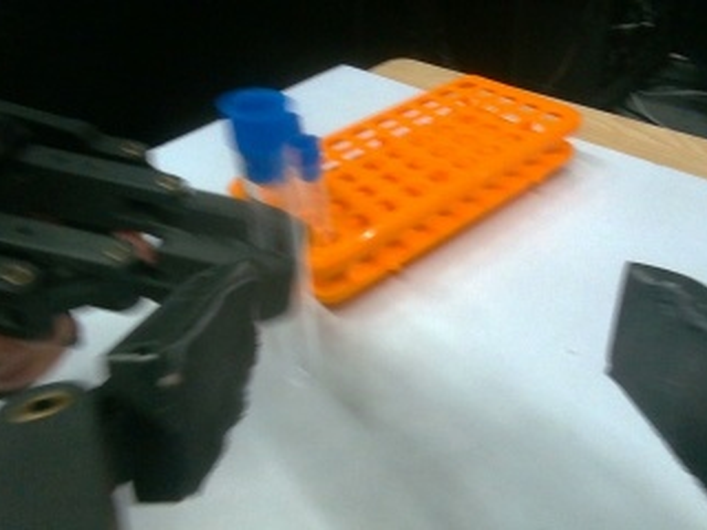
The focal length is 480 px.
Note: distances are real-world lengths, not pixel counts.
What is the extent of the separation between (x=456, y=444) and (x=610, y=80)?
1.69 metres

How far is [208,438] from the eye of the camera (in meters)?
0.08

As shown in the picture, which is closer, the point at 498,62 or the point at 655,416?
the point at 655,416

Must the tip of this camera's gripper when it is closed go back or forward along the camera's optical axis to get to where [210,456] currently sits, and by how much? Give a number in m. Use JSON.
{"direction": "back", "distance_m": 0.027}

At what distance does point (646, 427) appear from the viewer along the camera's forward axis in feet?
0.71

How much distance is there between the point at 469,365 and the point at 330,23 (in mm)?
1126

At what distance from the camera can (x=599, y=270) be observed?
29.3 cm

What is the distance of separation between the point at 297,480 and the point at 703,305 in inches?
7.86

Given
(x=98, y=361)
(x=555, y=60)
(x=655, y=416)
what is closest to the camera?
(x=655, y=416)

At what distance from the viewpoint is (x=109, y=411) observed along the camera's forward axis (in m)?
0.07

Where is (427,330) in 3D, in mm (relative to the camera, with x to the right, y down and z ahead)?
(44, 38, 281)

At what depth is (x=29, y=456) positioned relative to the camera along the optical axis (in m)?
0.06

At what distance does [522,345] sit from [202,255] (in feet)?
0.63

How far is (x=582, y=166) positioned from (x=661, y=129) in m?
0.13

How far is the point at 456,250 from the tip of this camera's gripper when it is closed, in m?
0.22

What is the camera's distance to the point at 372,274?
29.7 cm

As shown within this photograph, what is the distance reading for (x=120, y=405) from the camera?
73 millimetres

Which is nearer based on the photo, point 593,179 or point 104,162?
point 104,162

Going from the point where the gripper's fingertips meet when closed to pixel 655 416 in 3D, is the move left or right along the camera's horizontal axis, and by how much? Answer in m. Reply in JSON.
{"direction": "right", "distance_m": 0.037}

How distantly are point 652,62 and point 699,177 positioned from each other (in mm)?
1719

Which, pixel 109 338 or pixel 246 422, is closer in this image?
pixel 246 422

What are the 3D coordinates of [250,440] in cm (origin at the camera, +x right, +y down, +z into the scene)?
(-5.2, 8.9, 24.8)

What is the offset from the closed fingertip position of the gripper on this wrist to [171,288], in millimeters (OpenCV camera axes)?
(-66, 0, 24)

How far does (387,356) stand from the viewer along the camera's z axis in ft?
0.89

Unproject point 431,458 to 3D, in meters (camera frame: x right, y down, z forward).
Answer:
(0.037, 0.092, 0.225)

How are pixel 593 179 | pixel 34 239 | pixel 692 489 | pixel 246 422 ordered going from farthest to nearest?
pixel 593 179, pixel 246 422, pixel 692 489, pixel 34 239

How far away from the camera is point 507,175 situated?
0.34m
